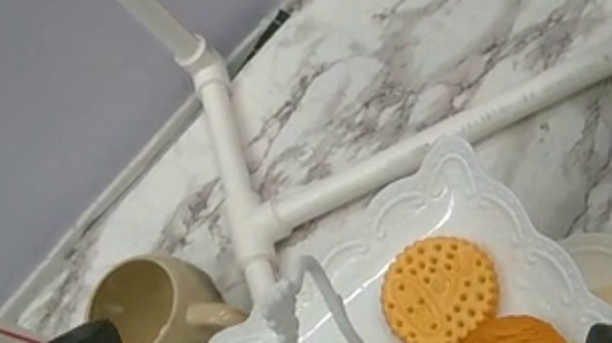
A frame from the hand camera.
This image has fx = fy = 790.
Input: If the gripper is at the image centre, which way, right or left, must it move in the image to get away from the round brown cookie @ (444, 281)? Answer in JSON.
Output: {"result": "left"}
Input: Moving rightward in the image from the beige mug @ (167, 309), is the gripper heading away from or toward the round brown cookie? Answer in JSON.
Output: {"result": "toward"}
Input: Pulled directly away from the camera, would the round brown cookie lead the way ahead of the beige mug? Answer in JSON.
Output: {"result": "no"}
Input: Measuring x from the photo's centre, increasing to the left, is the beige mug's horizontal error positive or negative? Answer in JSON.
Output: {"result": "positive"}
